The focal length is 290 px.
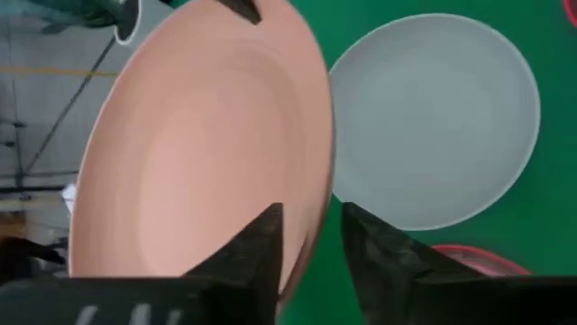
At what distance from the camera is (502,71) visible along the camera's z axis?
23.0 centimetres

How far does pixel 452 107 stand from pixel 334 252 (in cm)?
19.5

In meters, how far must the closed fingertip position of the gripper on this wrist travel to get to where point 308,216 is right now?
0.013

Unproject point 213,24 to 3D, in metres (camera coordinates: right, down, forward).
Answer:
(-0.043, -0.079, 0.162)

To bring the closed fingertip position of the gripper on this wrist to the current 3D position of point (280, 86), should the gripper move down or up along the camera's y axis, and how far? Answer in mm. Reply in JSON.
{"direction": "up", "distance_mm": 57}

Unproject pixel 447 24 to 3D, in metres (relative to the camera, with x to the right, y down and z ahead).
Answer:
(0.136, -0.122, 0.250)

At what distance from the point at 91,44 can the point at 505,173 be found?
337.2cm

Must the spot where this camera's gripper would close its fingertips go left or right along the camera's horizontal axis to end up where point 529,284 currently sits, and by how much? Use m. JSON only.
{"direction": "right", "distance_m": 0.018}

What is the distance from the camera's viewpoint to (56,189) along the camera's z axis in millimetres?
2667

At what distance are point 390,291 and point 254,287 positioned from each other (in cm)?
3.5

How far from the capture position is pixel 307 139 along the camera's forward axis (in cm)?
11.5

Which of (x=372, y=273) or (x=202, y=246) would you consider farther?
(x=202, y=246)

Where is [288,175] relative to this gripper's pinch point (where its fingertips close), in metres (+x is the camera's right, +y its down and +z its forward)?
(-0.011, -0.015, 0.015)

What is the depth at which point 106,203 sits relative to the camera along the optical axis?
0.194 meters

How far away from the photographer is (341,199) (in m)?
0.306

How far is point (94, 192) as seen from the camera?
0.195 m

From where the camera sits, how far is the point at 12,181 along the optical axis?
3.133m

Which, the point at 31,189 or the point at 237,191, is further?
the point at 31,189

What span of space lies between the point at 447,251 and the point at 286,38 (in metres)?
0.240

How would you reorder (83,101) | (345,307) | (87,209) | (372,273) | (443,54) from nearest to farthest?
1. (372,273)
2. (87,209)
3. (443,54)
4. (345,307)
5. (83,101)

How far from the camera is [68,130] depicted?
286.6cm

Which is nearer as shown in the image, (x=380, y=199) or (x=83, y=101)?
(x=380, y=199)

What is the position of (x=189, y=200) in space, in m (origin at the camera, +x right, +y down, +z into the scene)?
(-0.058, 0.020, 0.168)

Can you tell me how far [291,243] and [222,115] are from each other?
0.315ft

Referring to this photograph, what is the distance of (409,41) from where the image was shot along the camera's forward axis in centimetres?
27.8

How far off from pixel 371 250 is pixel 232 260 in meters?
0.040

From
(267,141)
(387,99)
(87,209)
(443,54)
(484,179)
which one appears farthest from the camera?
(387,99)
